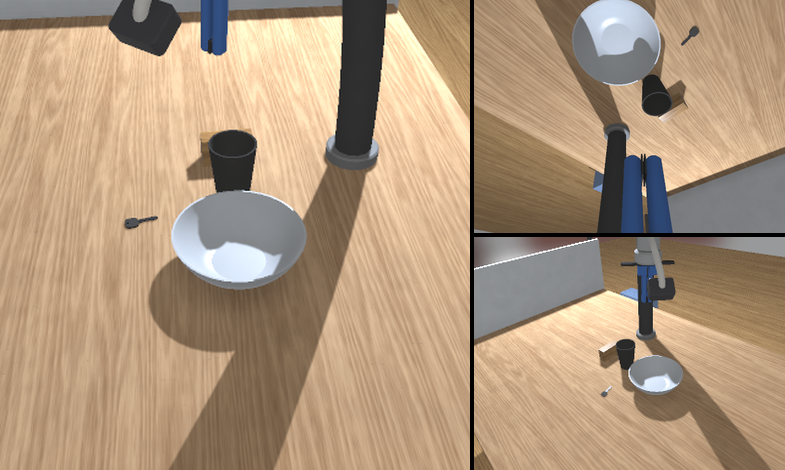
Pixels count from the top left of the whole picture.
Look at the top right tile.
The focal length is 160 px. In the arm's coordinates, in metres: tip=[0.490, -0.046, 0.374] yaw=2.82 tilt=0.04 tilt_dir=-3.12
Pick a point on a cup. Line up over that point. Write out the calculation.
Cup: at (656, 100)
Where the gripper would land: (630, 38)
Offset right in the image ~ 0.073 m
Offset up in the image ~ -0.152 m
Image right, in the arm's axes = (cos(yaw), sin(yaw)) = (cos(2.82), sin(2.82)) = (-0.949, 0.316)
Image up, in the arm's axes = (-sin(yaw), cos(yaw)) = (-0.316, -0.949)
Move = offset right * image right + offset up * image up = 0.073 * (-0.949, 0.316) + (-0.152) * (-0.316, -0.949) = (-0.021, 0.167) m
New position = tip + move = (0.490, -0.046) + (-0.021, 0.167) = (0.469, 0.121) m
Length of the move = sqrt((-0.021)**2 + 0.167**2) = 0.168 m
Lined up to begin with (within 0.02 m)? 0.168 >= 0.02, so no
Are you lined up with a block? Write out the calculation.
Block: at (675, 108)
Where the gripper would land: (630, 38)
Offset right in the image ~ 0.132 m
Offset up in the image ~ -0.186 m
Image right, in the arm's axes = (cos(yaw), sin(yaw)) = (cos(2.82), sin(2.82)) = (-0.949, 0.316)
Image up, in the arm's axes = (-sin(yaw), cos(yaw)) = (-0.316, -0.949)
Move = offset right * image right + offset up * image up = 0.132 * (-0.949, 0.316) + (-0.186) * (-0.316, -0.949) = (-0.066, 0.218) m
New position = tip + move = (0.490, -0.046) + (-0.066, 0.218) = (0.424, 0.172) m
Length of the move = sqrt((-0.066)**2 + 0.218**2) = 0.228 m
Lined up (within 0.02 m)? 0.228 >= 0.02, so no
